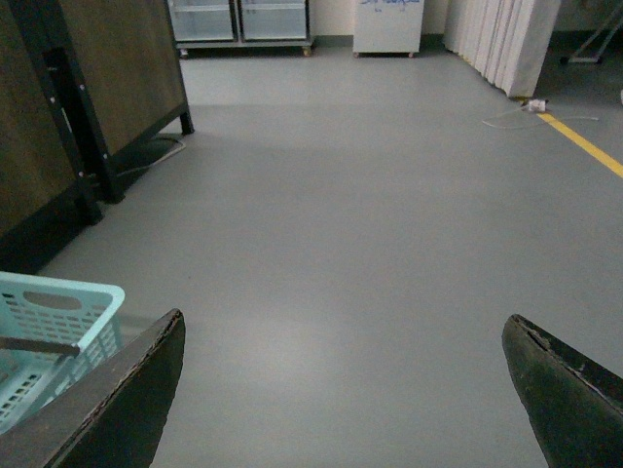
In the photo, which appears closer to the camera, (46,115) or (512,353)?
(512,353)

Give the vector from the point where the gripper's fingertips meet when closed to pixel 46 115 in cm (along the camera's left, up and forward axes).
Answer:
(67.3, 33.2, 86.1)

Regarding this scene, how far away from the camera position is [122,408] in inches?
2.79

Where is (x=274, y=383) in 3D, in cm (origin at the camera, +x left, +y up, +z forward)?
(6.7, -26.2, 70.1)

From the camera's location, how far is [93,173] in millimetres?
1182

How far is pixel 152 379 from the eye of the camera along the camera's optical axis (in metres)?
0.08

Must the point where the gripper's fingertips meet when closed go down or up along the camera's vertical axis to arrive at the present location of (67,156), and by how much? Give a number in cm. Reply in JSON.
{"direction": "up", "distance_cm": 24.5}

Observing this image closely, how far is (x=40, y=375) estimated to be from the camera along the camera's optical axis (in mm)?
702

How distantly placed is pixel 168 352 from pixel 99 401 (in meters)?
0.02

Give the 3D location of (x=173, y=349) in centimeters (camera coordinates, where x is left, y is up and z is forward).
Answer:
(3.2, -2.6, 9.0)

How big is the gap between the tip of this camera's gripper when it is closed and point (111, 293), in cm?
59.1

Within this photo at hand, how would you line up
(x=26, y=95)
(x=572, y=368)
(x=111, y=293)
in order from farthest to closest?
(x=26, y=95) → (x=111, y=293) → (x=572, y=368)

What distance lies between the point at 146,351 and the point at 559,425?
0.09 m

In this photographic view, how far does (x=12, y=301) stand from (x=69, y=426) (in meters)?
0.78

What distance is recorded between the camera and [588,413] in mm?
73

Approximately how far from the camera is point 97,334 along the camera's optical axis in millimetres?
547

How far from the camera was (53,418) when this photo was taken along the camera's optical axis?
63 millimetres

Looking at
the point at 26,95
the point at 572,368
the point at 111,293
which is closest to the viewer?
the point at 572,368

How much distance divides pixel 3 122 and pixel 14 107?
49 millimetres

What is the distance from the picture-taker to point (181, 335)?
9.6 centimetres

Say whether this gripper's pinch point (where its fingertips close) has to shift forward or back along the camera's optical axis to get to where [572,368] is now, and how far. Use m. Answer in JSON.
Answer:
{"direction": "back", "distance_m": 0.023}

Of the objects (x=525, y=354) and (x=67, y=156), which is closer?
(x=525, y=354)

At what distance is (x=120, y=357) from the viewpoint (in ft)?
0.25

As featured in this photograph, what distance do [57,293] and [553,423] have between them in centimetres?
71.5

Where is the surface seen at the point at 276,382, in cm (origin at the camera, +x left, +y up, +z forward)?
(6.3, -26.0, 70.1)
